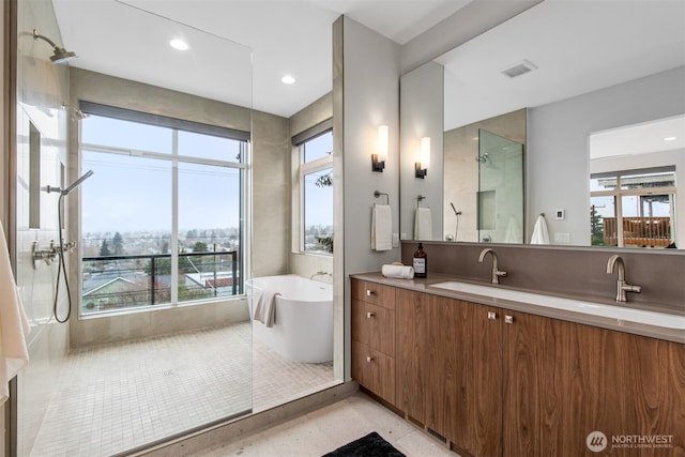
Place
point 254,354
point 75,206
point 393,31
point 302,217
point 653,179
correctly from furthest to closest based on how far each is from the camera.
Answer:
point 302,217
point 254,354
point 393,31
point 75,206
point 653,179

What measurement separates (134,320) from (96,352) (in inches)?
13.3

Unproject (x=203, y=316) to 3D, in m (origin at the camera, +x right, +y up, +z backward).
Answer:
(-1.00, -0.63, -2.21)

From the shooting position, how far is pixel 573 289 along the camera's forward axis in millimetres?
1721

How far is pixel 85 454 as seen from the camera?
1.68 metres

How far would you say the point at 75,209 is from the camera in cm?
189

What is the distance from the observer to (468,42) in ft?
7.11

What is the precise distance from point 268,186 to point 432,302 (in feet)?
8.81

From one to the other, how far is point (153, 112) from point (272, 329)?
2.09 m

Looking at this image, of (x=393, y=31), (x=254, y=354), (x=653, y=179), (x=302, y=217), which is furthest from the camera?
(x=302, y=217)

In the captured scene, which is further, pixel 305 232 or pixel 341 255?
pixel 305 232

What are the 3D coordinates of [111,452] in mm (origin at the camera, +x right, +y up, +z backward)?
(-1253, -1215, -1670)

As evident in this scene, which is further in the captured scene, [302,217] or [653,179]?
[302,217]

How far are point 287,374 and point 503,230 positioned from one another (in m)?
2.05

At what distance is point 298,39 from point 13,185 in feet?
7.16

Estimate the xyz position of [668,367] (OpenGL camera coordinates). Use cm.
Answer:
(109, -47, -103)

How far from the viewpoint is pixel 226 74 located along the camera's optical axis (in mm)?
2266

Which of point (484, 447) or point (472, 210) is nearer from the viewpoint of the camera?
point (484, 447)

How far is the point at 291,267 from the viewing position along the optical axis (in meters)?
4.21

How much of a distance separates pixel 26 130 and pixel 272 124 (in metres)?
2.83

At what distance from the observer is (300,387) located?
94.0 inches

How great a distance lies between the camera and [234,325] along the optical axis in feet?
7.52

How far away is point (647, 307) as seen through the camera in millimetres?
1389
